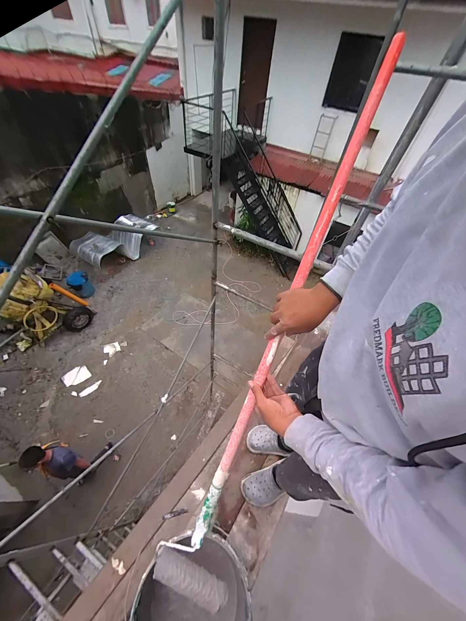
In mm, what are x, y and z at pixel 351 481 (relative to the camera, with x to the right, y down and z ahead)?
(157, 228, 316)

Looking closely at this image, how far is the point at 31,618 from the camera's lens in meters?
1.547

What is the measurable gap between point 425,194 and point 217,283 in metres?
1.656

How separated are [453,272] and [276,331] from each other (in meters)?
0.341

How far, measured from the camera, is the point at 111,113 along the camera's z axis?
1.998 feet

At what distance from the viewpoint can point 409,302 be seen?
206 mm

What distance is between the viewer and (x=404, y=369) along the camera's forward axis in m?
0.191

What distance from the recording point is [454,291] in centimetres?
16.7

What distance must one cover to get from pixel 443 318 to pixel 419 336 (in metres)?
0.022

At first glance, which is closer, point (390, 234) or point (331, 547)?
point (390, 234)

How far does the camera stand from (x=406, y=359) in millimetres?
190

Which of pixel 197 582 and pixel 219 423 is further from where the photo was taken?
pixel 219 423

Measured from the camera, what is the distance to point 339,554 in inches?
47.38

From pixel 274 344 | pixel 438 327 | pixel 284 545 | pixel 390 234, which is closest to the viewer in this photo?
pixel 438 327

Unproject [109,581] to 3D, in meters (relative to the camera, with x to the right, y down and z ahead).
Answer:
(-0.568, 1.240, 1.099)

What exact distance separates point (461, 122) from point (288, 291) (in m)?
0.338

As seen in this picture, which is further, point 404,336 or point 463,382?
point 404,336

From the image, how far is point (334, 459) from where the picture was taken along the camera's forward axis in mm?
351

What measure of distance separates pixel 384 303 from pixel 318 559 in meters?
1.858

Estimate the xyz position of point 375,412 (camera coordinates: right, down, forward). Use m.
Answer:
(0.170, 0.122, 0.282)

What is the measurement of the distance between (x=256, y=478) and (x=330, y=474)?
2.676ft

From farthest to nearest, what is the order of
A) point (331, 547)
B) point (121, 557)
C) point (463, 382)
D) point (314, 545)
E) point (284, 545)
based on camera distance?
point (284, 545) → point (314, 545) → point (331, 547) → point (121, 557) → point (463, 382)

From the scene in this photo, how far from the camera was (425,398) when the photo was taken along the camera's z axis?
0.170 meters
